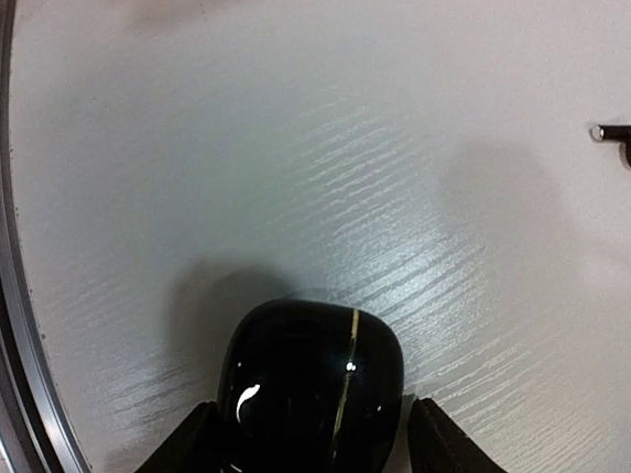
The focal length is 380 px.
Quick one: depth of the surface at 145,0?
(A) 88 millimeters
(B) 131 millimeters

(B) 131 millimeters

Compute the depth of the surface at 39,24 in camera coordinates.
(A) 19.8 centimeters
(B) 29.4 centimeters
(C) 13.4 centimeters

(C) 13.4 centimeters

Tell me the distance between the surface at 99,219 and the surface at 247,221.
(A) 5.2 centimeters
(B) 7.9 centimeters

(A) 5.2 centimeters

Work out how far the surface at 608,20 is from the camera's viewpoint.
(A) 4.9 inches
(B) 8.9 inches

(A) 4.9 inches

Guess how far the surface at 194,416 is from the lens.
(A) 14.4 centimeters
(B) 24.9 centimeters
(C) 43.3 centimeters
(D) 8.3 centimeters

(D) 8.3 centimeters

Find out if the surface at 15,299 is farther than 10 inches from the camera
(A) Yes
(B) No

(B) No

